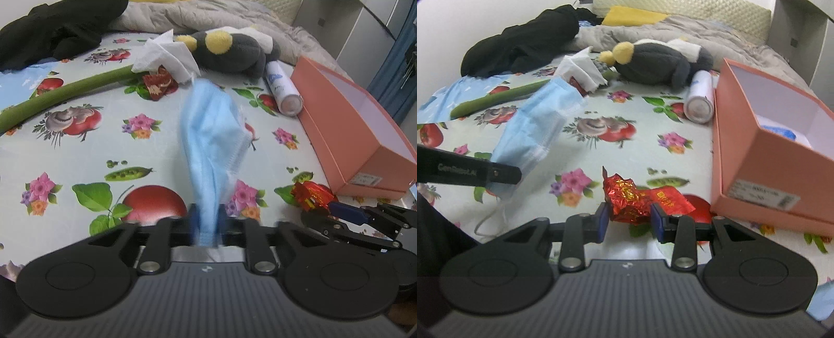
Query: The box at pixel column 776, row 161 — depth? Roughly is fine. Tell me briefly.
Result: Depth: 0.14 m.
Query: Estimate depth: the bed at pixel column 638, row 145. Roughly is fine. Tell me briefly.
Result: Depth: 0.30 m.
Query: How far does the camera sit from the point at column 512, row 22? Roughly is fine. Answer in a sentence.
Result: It's roughly 1.14 m from the lens.
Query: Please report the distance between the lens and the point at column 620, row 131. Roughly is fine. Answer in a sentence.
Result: It's roughly 0.32 m from the lens.
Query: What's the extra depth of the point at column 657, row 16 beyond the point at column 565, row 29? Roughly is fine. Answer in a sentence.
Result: The gap is 0.84 m.
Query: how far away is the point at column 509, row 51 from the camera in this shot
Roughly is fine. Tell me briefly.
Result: Roughly 0.51 m from the viewpoint.
